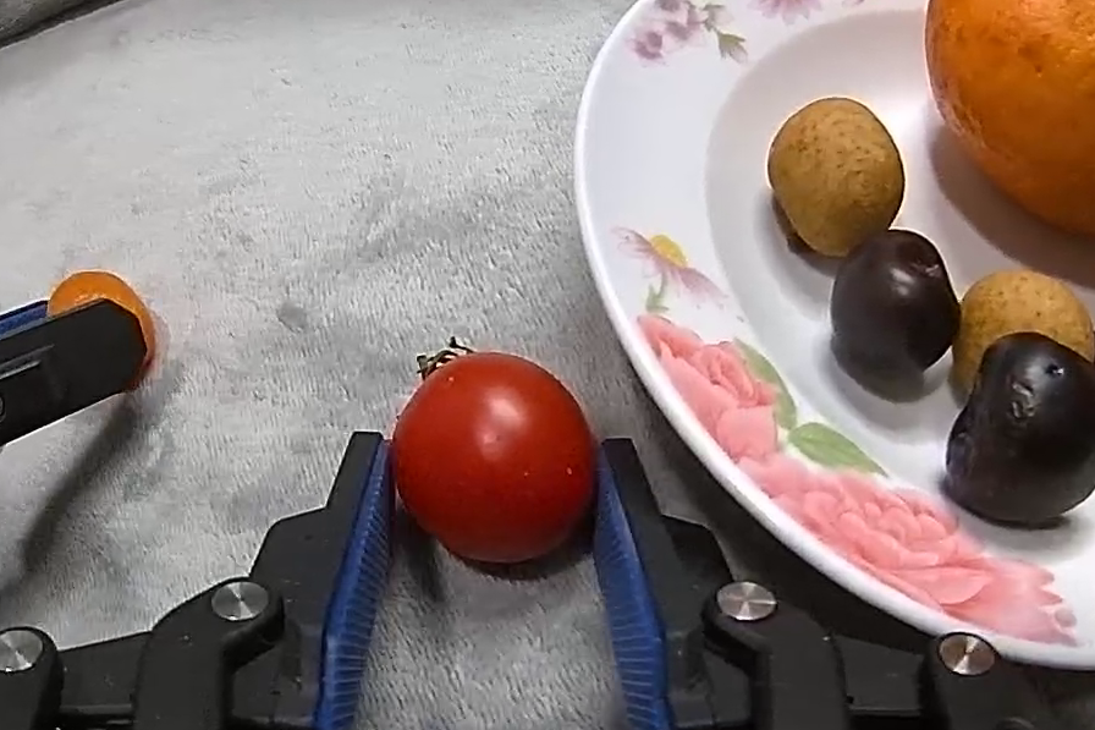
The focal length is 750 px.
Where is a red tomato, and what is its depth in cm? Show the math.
Pixel: (491, 443)
Opposite edges: (409, 399), (580, 517)
Size in the image = sqrt((580 - 409)**2 + (517 - 399)**2) = 208 px
Physical size ~ 3.1 cm
Distance from the camera = focal length * physical size / size in the image = 750 * 3.1 / 208 = 11.2 cm
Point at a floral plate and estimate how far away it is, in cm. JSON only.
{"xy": [716, 331], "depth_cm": 11.0}
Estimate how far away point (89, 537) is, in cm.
13.1
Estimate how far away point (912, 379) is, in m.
0.116
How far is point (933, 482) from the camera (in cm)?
9.6
